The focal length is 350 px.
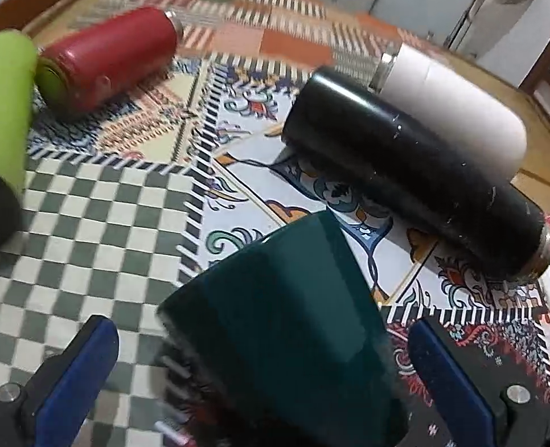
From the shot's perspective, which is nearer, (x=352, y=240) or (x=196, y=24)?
(x=352, y=240)

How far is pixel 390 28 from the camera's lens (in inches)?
45.24

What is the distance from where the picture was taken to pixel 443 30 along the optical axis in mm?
1858

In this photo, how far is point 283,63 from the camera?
27.94 inches

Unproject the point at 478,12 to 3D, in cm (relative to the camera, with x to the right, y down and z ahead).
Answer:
(124.8, -127.0, 157.0)

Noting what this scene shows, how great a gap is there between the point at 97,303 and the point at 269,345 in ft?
0.328

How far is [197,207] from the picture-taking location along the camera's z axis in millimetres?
199

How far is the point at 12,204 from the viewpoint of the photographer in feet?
0.433

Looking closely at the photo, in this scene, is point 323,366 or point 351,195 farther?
point 351,195

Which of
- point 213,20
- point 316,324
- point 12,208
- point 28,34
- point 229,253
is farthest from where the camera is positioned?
point 213,20

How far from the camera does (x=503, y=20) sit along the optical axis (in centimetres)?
144.8

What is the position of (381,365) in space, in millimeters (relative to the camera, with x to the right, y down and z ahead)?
(35, 46, 104)

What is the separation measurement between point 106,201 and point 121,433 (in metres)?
0.126

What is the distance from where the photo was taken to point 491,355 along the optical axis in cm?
18.7

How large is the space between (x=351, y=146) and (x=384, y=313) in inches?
3.92

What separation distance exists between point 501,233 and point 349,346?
0.157 meters

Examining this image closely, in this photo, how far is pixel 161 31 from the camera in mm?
235

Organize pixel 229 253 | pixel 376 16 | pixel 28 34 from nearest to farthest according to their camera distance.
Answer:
pixel 229 253
pixel 28 34
pixel 376 16

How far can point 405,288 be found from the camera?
20.0 centimetres

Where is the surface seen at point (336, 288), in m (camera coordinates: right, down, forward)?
(0.018, 0.019, 0.100)

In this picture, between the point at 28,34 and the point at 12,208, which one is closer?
the point at 12,208

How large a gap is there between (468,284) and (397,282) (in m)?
0.066

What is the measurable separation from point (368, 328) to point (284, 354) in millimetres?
29
